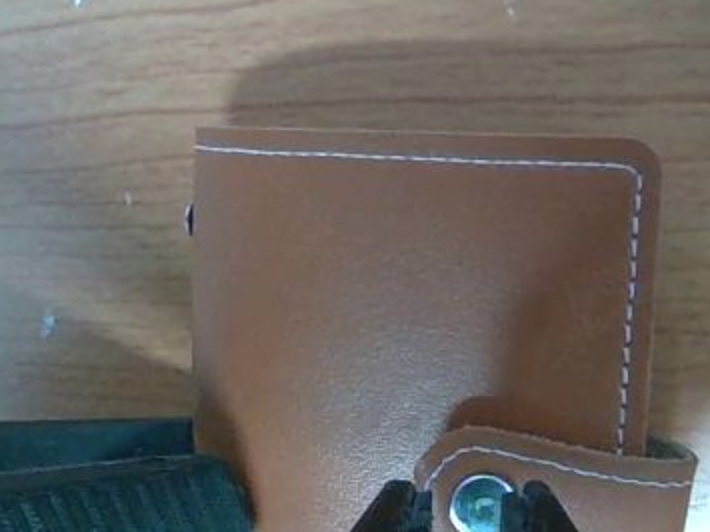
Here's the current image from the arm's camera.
Query: Looking at this photo, what's the depth of point (517, 131), in centimetres?
Result: 12.3cm.
Query: Range to point (471, 189), in centimetres?
Result: 10.8cm.
Query: If I'm looking through this camera, how far away is point (357, 11), in centimetres?
Result: 13.1cm.
Query: Is point (327, 413) more than 5cm from where the picture was taken?
Result: Yes.
